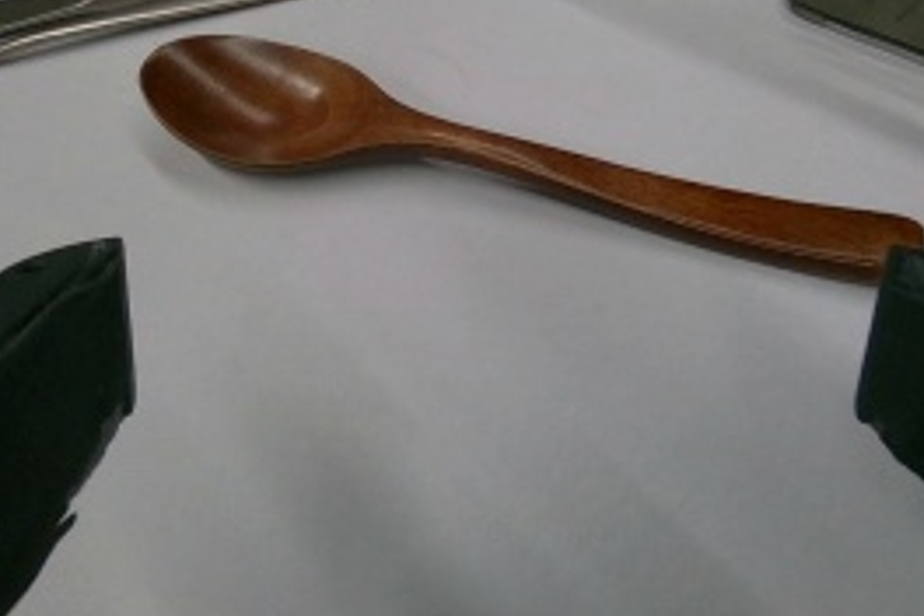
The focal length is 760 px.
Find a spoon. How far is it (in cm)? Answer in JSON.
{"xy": [274, 110], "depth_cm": 18.6}
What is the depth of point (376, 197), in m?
0.177
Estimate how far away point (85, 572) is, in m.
0.131
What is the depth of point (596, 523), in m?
0.123
